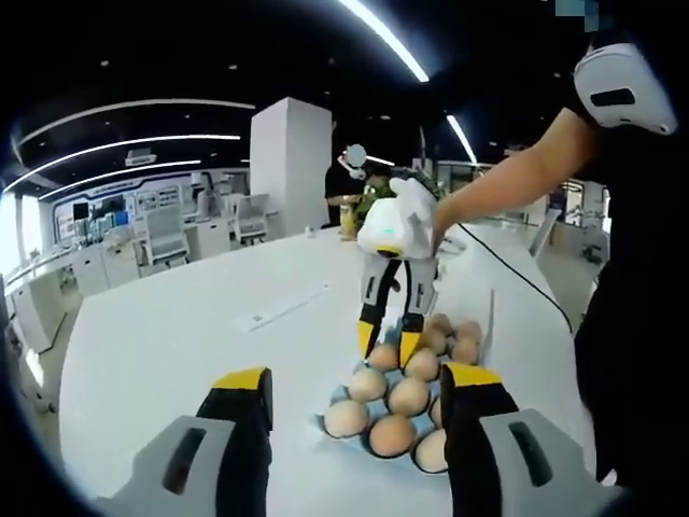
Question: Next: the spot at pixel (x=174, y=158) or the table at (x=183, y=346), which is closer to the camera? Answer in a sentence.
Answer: The table at (x=183, y=346) is in front.

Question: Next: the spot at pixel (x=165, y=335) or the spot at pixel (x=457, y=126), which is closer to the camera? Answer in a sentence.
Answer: The spot at pixel (x=165, y=335) is in front.

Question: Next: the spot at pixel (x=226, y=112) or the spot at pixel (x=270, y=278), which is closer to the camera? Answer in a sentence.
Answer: The spot at pixel (x=270, y=278) is in front.

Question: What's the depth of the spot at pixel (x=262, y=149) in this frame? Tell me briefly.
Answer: Maybe 300 cm.

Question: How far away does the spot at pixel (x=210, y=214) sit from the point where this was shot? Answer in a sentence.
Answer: It's roughly 271 cm from the lens.

